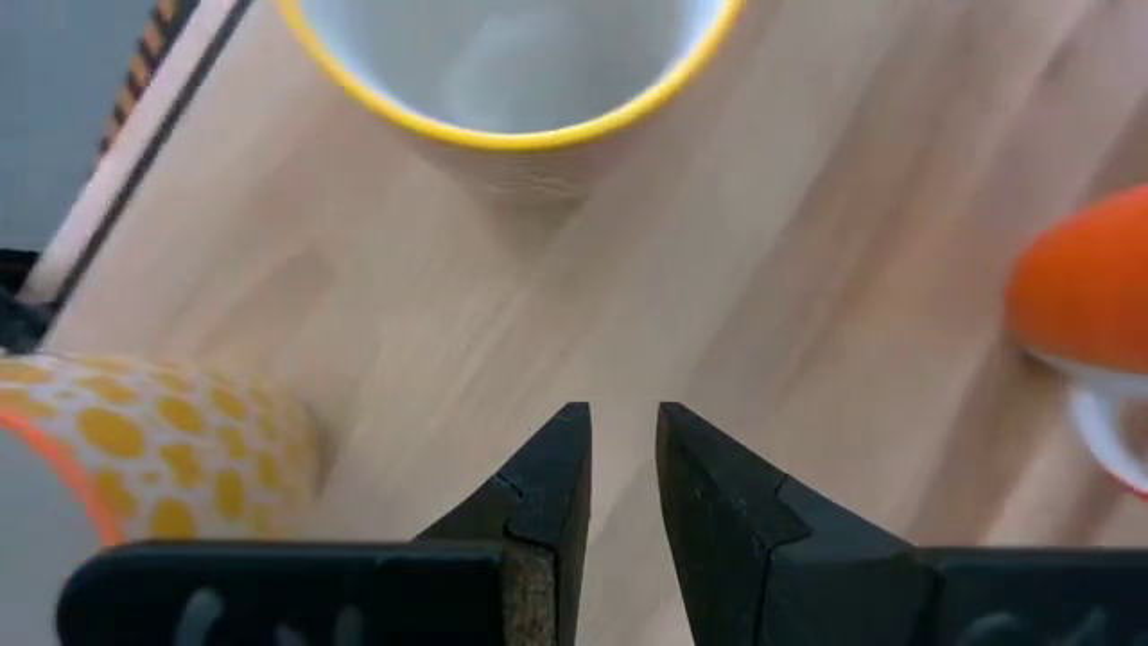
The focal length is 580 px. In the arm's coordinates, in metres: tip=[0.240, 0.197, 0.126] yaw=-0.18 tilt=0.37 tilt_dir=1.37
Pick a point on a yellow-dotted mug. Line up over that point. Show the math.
Yellow-dotted mug: pixel (133, 447)
Where the gripper would land: (606, 388)
Offset right in the image ≈ -0.092 m
Offset up in the image ≈ -0.004 m
Image right, in the arm's axes = (cos(yaw), sin(yaw)) = (cos(-0.18), sin(-0.18)) = (0.984, -0.179)
Image up, in the arm's axes = (-sin(yaw), cos(yaw)) = (0.179, 0.984)
Move = offset right · image right + offset up · image up = -0.092 · (0.984, -0.179) + (-0.004) · (0.179, 0.984) = (-0.091, 0.013) m
Target = tip + move = (0.240, 0.197) + (-0.091, 0.013) = (0.149, 0.210) m
Distance to move = √((-0.091)² + 0.013²) = 0.092 m
Lined up to begin with (within 0.02 m)? 0.092 ≥ 0.02, so no
